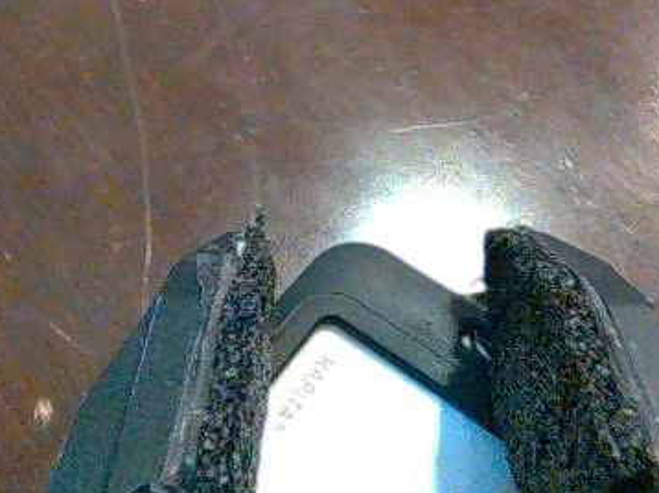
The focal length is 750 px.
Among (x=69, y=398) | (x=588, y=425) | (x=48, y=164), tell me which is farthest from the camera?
(x=48, y=164)

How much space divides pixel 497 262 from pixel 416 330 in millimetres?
17

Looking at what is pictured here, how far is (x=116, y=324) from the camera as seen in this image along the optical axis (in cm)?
11.3

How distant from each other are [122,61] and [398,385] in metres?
0.08

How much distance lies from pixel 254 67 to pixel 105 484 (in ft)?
0.31

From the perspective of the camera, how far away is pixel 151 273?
0.12 m

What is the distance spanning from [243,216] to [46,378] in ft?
0.13

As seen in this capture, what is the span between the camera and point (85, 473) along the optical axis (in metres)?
0.07

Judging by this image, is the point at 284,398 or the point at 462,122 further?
the point at 462,122

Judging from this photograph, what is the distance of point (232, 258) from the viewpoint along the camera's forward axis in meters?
0.10

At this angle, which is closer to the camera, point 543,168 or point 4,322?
point 4,322

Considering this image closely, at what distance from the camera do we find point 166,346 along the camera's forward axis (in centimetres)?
8.3

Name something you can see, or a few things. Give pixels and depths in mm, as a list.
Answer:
- black-framed hook plate (370, 460): 108 mm

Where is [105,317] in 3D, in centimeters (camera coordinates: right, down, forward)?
(-3.4, 1.0, 11.3)

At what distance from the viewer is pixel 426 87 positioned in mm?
145

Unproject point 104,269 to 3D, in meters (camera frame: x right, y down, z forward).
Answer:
(-0.035, 0.003, 0.117)

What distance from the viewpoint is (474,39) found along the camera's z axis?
15.4 centimetres

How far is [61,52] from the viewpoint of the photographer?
0.466 ft
